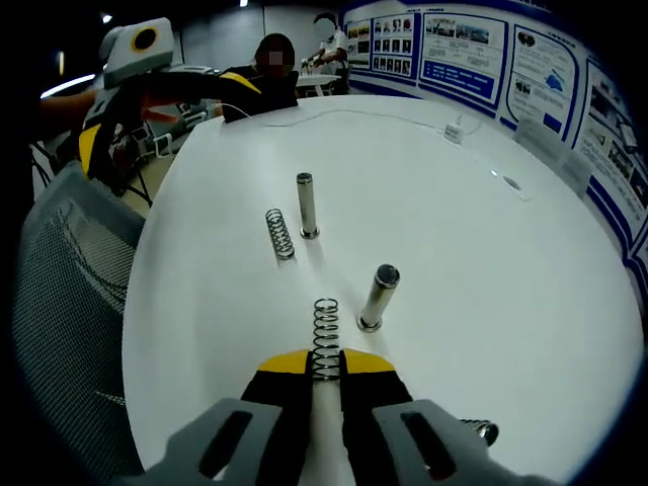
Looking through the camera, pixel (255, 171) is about 26.7 cm away.
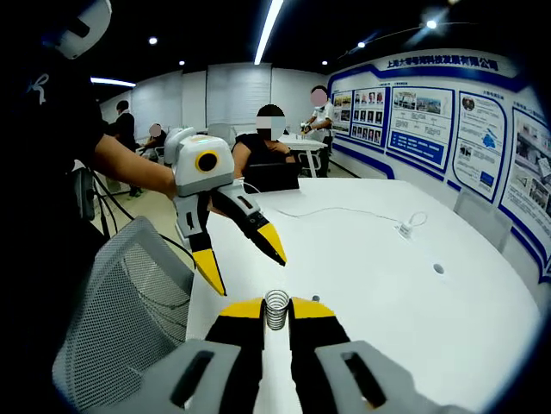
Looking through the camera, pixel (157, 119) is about 356.7 cm away.
